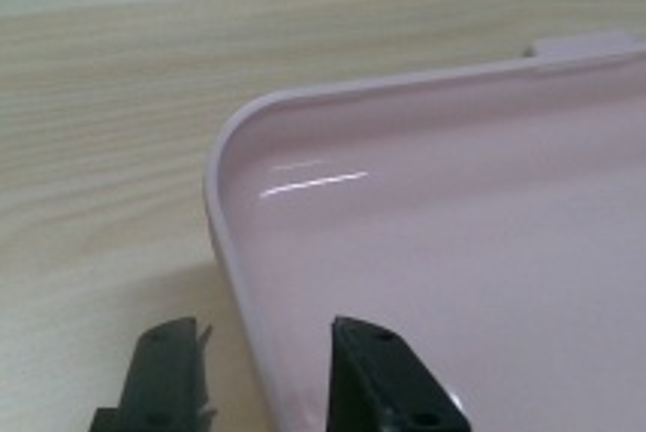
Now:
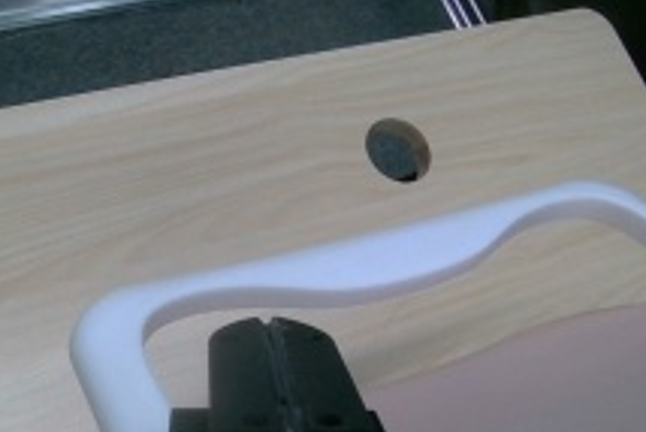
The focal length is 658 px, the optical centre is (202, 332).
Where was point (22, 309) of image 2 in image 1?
[133, 267]
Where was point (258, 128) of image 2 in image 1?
[489, 28]
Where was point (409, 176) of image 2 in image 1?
out of view
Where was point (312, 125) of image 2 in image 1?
[565, 32]
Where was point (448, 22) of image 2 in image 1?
out of view
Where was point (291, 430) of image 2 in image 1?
on the gripper
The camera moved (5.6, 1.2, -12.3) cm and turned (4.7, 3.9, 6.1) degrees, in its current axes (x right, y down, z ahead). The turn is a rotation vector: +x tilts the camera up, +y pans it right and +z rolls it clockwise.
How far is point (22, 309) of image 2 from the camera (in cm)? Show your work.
Same point in image 1: (133, 267)
Lens distortion: small
Without the rotation = (133, 267) rotated by (-4.7, -3.9, -6.1) degrees = (84, 331)
Parallax in x = 84 - 22 = 62 px
Pixels from centre = 84 - 202 = -118 px
Depth = (focal length × move right - pixels from centre × move ahead) / parallax = (658 × 5.6 - (-118) × (-12.3)) / 62 = (3684.8 - 1451.4) / 62 = 2233.4 / 62 = 36.0 cm
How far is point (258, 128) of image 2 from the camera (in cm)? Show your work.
Same point in image 1: (489, 28)
Lens distortion: small
Without the rotation = (489, 28) rotated by (-4.7, -3.9, -6.1) degrees = (400, 73)
Parallax in x = 400 - 258 = 142 px
Pixels from centre = 400 - 202 = 198 px
Depth = (focal length × move right - pixels from centre × move ahead) / parallax = (658 × 5.6 - 198 × (-12.3)) / 142 = (3684.8 - (-2435.4)) / 142 = 6120.2 / 142 = 43.1 cm
